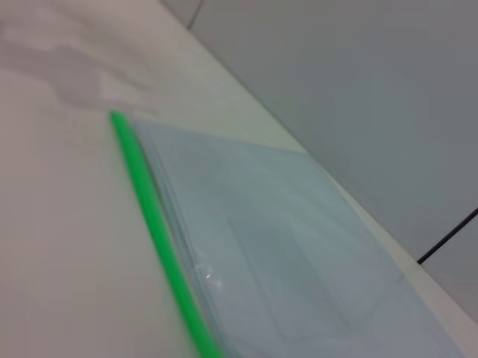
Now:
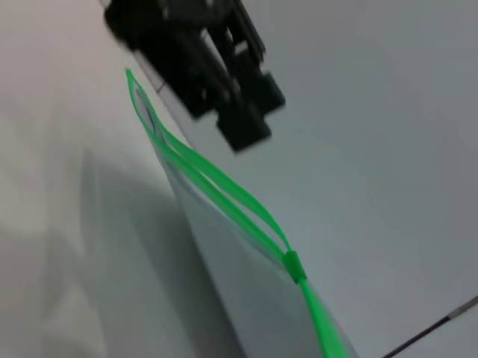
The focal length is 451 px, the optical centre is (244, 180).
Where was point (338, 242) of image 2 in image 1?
[391, 133]
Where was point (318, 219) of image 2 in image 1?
[367, 115]
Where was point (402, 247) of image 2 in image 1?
[456, 121]
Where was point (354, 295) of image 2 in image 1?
[415, 180]
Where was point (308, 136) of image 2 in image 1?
[343, 35]
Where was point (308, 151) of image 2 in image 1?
[345, 50]
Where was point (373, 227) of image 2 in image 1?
[423, 109]
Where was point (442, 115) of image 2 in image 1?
out of view
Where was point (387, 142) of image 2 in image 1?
[424, 19]
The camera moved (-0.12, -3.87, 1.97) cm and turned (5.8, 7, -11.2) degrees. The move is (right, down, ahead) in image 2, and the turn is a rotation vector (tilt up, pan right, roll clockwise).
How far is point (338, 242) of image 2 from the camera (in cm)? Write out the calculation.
Match in image 1: (391, 133)
Lens distortion: small
Without the rotation = (391, 133) rotated by (-5.8, -7, 11.2) degrees = (334, 202)
Disparity in y = 202 - 242 = -40 px
Pixels from centre = 202 - 180 = 22 px
Depth = (focal length * move down - pixels from centre * move ahead) / disparity = (451 * (-3.87) - 22 * 1.97) / (-40) = (-1745.37 - 43.34) / (-40) = -1788.71 / (-40) = 44.7 cm
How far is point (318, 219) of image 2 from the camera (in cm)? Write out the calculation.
Match in image 1: (367, 115)
Lens distortion: small
Without the rotation = (367, 115) rotated by (-5.8, -7, 11.2) degrees = (315, 181)
Disparity in y = 181 - 219 = -38 px
Pixels from centre = 181 - 180 = 1 px
Depth = (focal length * move down - pixels from centre * move ahead) / disparity = (451 * (-3.87) - 1 * 1.97) / (-38) = (-1745.37 - 1.97) / (-38) = -1747.34 / (-38) = 46.0 cm
